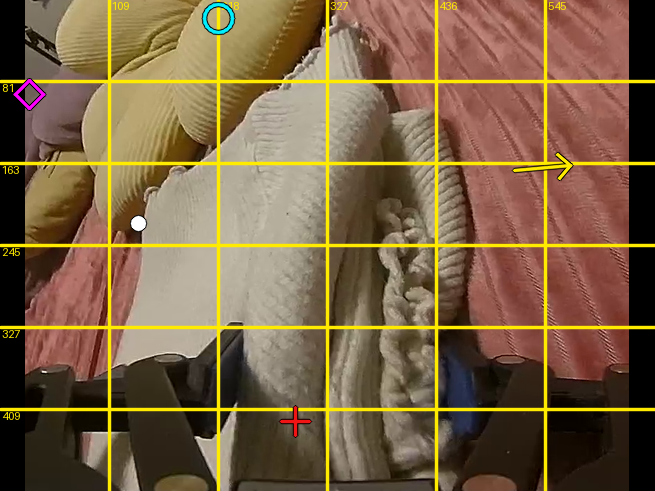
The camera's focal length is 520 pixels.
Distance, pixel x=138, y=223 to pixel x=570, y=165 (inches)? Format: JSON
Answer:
{"answer_in": 16.5}
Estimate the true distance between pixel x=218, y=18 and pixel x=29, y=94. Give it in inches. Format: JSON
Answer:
{"answer_in": 94.4}
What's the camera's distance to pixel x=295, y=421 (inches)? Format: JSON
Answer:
{"answer_in": 4.5}
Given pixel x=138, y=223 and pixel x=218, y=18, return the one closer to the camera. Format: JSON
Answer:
{"answer": "pixel x=218, y=18"}
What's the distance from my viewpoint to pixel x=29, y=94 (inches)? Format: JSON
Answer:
{"answer_in": 87.1}
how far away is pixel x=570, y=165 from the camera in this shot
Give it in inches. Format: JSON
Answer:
{"answer_in": 5.2}
